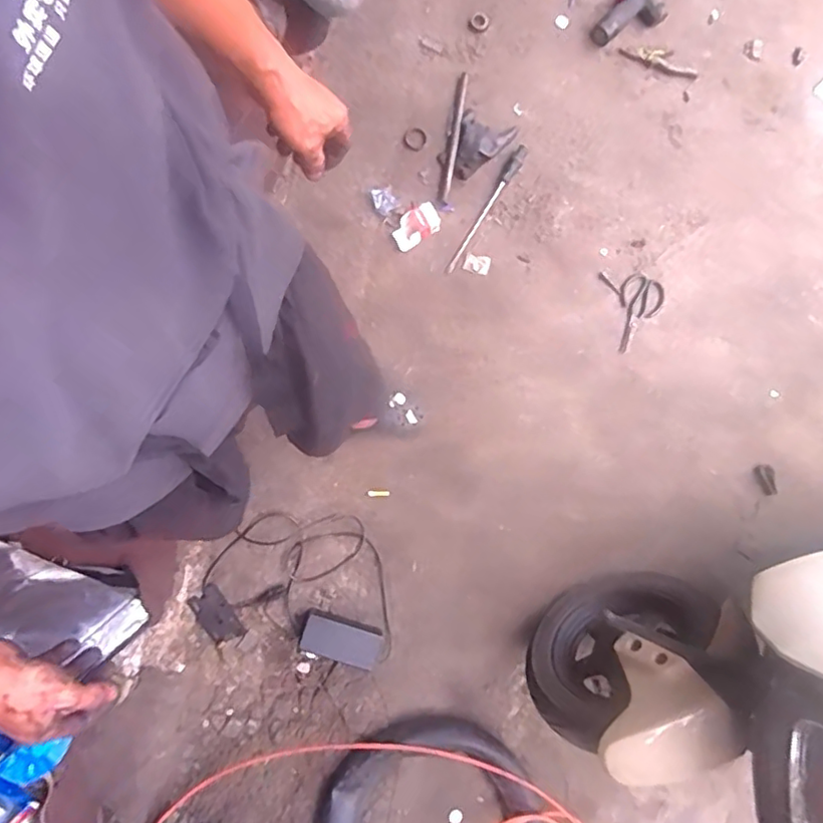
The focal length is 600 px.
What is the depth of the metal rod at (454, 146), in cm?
140.4
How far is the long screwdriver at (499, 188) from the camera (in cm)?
138.1
